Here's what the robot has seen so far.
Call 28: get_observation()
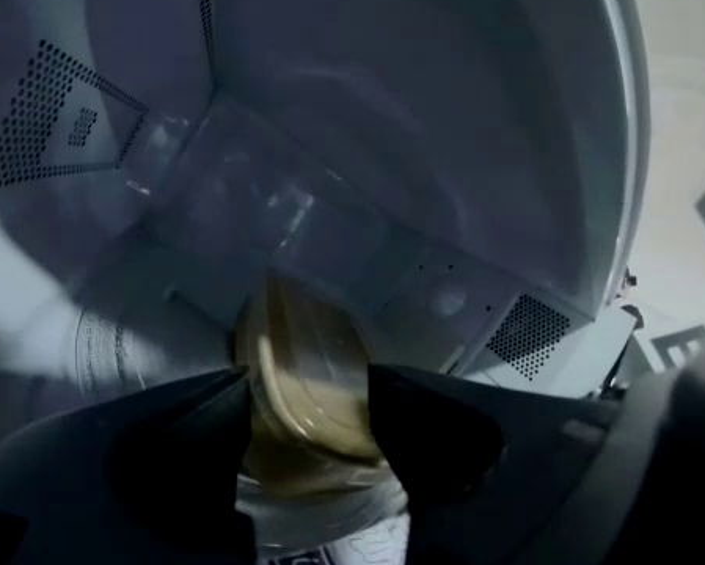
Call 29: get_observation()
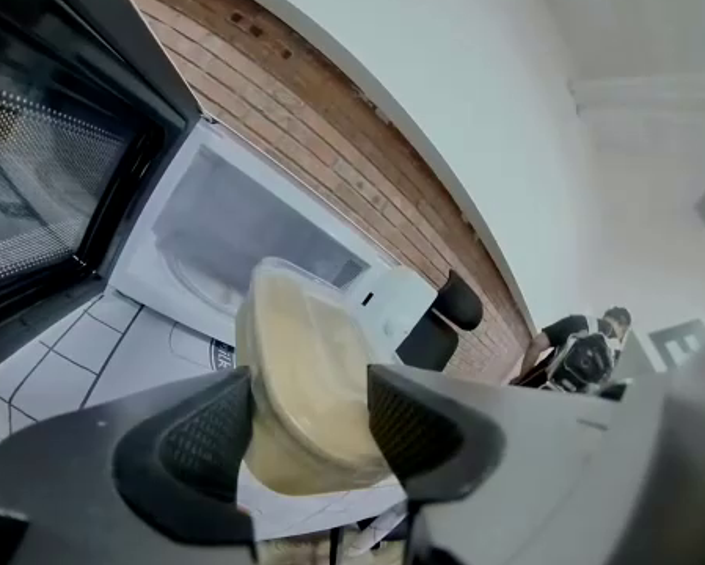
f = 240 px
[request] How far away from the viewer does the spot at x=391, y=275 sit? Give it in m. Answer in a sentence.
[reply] The distance between the lens and the spot at x=391, y=275 is 0.37 meters.
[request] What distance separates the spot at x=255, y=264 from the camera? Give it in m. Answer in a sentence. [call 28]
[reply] The spot at x=255, y=264 lies at roughly 0.28 meters from the camera.
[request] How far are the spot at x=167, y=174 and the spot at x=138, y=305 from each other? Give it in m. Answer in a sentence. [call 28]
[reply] The direct distance between the spot at x=167, y=174 and the spot at x=138, y=305 works out to 0.14 meters.
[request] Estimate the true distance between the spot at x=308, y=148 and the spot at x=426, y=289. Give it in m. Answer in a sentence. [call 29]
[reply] The Euclidean distance from the spot at x=308, y=148 to the spot at x=426, y=289 measures 0.56 meters.
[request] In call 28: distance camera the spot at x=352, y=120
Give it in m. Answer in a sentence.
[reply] Measured from the camera, the spot at x=352, y=120 is 0.16 meters away.
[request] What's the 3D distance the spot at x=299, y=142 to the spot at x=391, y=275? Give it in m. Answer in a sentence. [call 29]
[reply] The direct distance between the spot at x=299, y=142 and the spot at x=391, y=275 works out to 0.53 meters.
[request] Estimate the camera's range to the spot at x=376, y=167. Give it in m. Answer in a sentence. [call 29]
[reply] The distance from the camera to the spot at x=376, y=167 is 0.77 meters.
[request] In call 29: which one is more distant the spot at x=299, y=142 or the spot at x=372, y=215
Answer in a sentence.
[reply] Of the spot at x=299, y=142 and the spot at x=372, y=215, the more remote from the camera is the spot at x=372, y=215.
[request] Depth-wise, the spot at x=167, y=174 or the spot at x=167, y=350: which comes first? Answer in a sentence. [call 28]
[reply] Checking the spot at x=167, y=174 against the spot at x=167, y=350, the one with less depth is the spot at x=167, y=350.
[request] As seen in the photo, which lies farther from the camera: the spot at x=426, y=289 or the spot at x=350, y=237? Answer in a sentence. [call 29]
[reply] Between the spot at x=426, y=289 and the spot at x=350, y=237, the more distant from the lens is the spot at x=426, y=289.
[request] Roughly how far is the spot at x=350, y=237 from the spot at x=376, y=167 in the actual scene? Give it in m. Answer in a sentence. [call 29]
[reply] The estimated distance from the spot at x=376, y=167 to the spot at x=350, y=237 is 0.57 meters.
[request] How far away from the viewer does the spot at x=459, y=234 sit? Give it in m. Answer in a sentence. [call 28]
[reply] By my estimate, the spot at x=459, y=234 is 0.23 meters from the camera.
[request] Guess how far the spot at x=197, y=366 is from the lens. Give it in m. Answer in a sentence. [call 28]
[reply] The spot at x=197, y=366 is at a depth of 0.12 meters.
